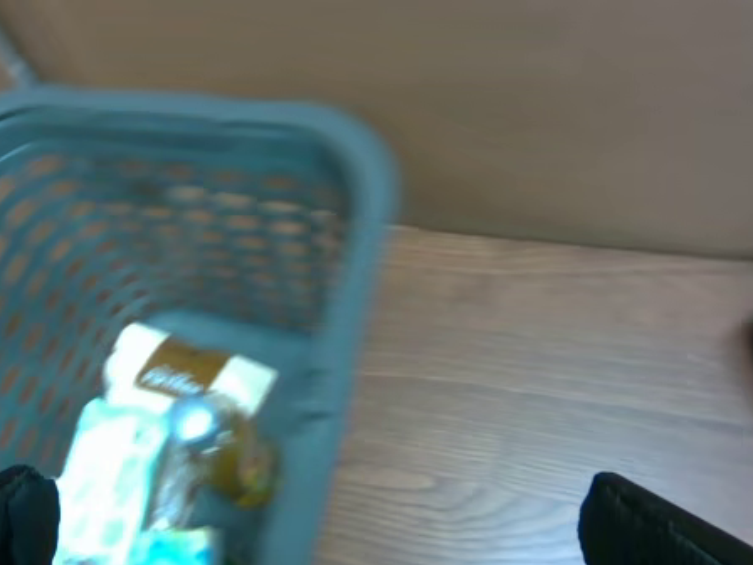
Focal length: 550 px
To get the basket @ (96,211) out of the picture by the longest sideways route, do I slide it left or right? Right
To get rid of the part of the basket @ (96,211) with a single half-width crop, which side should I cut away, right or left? Left
